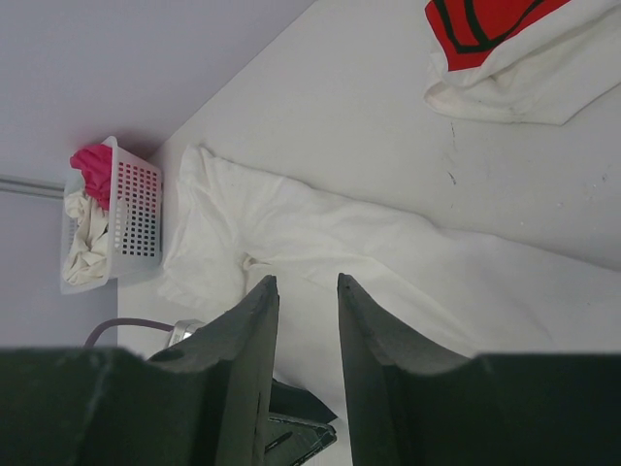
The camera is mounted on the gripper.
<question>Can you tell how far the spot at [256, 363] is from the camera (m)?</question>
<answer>0.087 metres</answer>
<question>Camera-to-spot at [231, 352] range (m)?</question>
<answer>0.074 metres</answer>
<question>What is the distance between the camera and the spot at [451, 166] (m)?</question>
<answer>0.326 metres</answer>
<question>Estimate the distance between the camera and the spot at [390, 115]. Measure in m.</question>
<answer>0.377 metres</answer>
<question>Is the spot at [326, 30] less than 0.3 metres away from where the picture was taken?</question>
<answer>no</answer>
